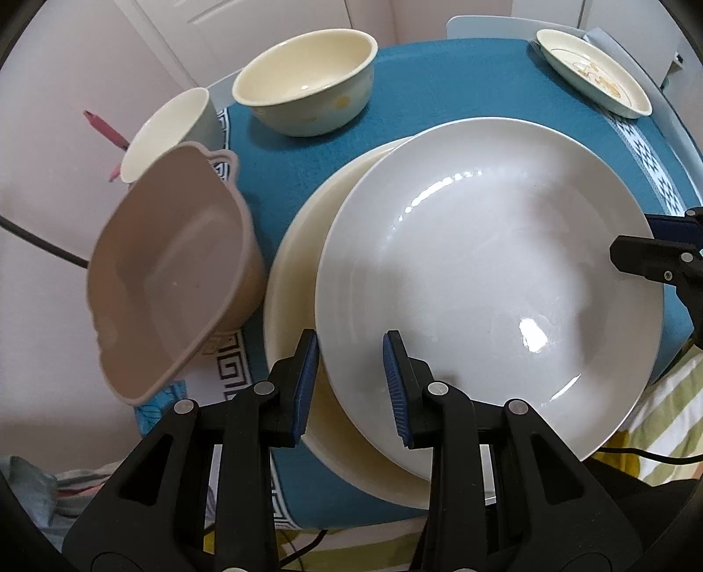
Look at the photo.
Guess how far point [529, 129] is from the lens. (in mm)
About 110 mm
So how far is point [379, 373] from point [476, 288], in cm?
About 7.0 cm
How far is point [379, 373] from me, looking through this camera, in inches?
About 4.9 in
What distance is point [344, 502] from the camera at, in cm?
About 13.7 cm
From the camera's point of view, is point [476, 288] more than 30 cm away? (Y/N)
N
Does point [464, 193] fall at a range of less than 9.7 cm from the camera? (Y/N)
N
